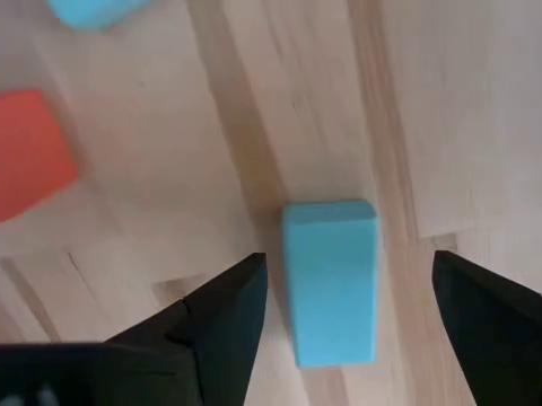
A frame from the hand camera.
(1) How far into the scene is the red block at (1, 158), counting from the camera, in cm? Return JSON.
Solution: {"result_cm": 8.8}
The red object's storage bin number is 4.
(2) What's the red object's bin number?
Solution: The red object's bin number is 4.
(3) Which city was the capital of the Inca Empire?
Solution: Cusco was the capital of the Inca Empire.
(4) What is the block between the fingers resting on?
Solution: It is resting on a wooden surface.
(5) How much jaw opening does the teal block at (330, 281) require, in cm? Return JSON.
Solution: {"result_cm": 3.0}
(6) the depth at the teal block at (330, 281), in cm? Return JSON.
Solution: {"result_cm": 12.1}
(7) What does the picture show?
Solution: A light blue block lies on a wooden surface between two dark gripper fingers, with a red object and another blue object partly in view.
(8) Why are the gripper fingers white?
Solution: The gripper fingers aren't white; they are black.
